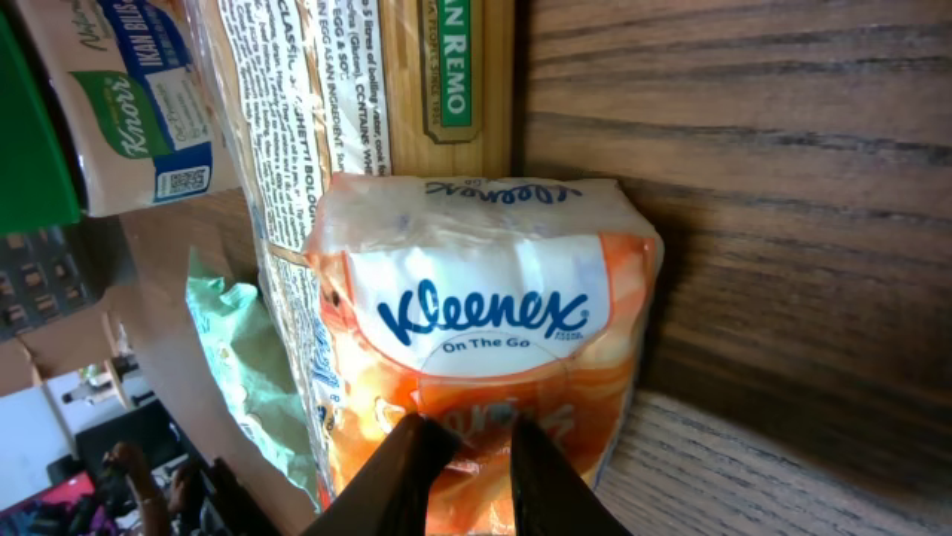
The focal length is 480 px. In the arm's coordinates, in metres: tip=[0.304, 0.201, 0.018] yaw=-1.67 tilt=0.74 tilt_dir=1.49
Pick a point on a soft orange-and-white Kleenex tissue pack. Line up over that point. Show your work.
Soft orange-and-white Kleenex tissue pack: at (487, 274)
Spot straight below the gripper: (470, 443)
Gap right in the image ~ 0.005 m
Gap up in the image ~ 0.040 m
Image right, in the arm's axes = (cos(yaw), sin(yaw)) = (cos(-1.67), sin(-1.67)) = (-0.099, -0.995)
Image up, in the arm's axes = (-sin(yaw), cos(yaw)) = (0.995, -0.099)
Move = gap right * image right + gap up * image up = 0.005 * (-0.099, -0.995) + 0.040 * (0.995, -0.099) = (0.039, -0.009) m
Goal = tip + move = (0.304, 0.201) + (0.039, -0.009) = (0.343, 0.192) m
Length of the move = sqrt(0.039**2 + (-0.009)**2) = 0.040 m
Lined up before moving (within 0.02 m)? 0.040 >= 0.02, so no
